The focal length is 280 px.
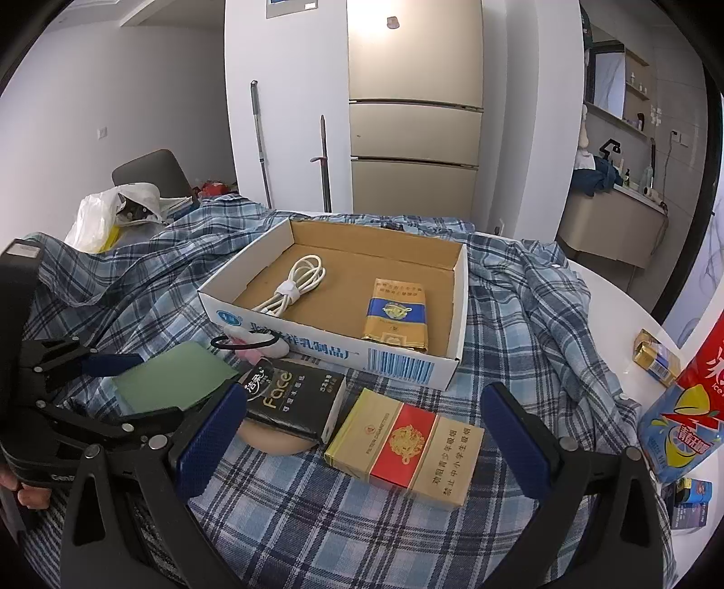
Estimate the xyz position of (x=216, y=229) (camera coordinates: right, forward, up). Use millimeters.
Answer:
(-243, 412, 122)

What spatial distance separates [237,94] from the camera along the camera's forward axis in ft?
4.22

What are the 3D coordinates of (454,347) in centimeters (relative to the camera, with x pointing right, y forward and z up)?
(7.2, 20.4, -3.4)

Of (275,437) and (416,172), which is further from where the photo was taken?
(416,172)

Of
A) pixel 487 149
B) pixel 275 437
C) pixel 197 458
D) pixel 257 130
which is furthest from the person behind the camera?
pixel 257 130

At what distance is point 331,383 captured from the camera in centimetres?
16.7

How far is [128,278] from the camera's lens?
11.31 inches

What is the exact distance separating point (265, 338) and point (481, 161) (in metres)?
1.64

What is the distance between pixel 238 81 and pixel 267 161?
626 mm

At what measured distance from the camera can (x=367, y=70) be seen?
2.592ft

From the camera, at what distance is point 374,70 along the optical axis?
0.79 metres

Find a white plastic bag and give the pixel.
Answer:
(97,220)

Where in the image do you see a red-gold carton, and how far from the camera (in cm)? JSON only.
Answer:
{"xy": [403, 446], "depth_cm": 15.0}

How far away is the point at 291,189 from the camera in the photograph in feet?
5.54

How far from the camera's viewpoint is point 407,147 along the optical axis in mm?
974

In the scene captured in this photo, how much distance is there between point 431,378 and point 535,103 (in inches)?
50.26

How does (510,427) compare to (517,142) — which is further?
(517,142)

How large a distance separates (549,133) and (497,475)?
130.5 centimetres

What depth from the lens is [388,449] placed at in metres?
0.15
